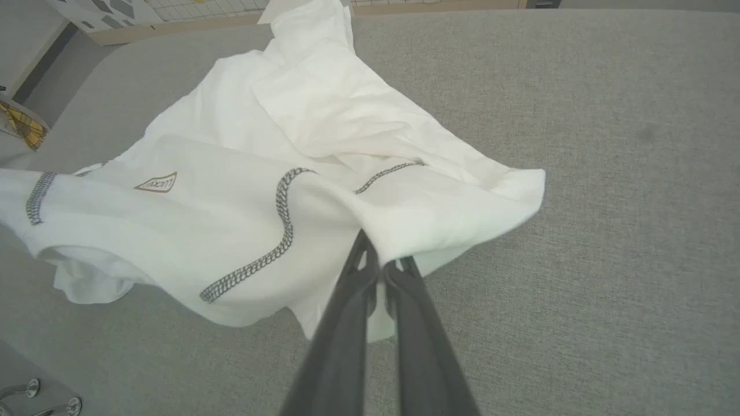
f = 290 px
The z-distance from the camera to the spot at (637,330) is 16.6 centimetres.
The distance from the camera to the spot at (64,66) is 123.7 centimetres.
The spot at (60,80) sits 120.4 centimetres from the camera.
From the viewpoint of this photo, the spot at (510,114) is 23.4 centimetres away.
Between the spot at (59,100) and the spot at (419,159), the greater distance from the camera belongs to the spot at (59,100).
